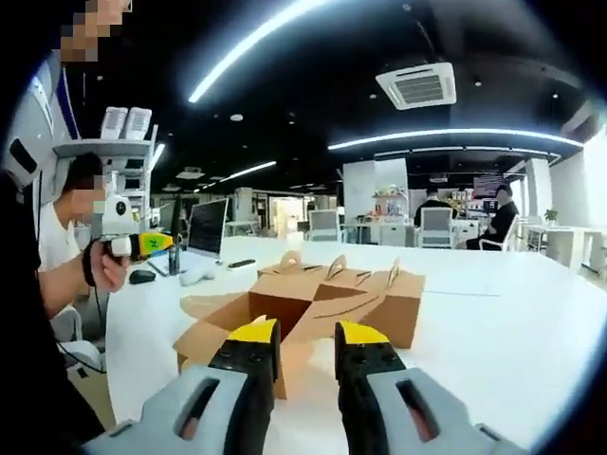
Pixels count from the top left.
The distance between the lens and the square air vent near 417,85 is 158.7 cm.
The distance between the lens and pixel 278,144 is 406.5 cm.
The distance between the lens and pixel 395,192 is 360.5 cm.
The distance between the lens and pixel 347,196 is 508.9 cm.
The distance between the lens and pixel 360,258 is 79.3 cm.
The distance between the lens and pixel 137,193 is 146.1 cm.
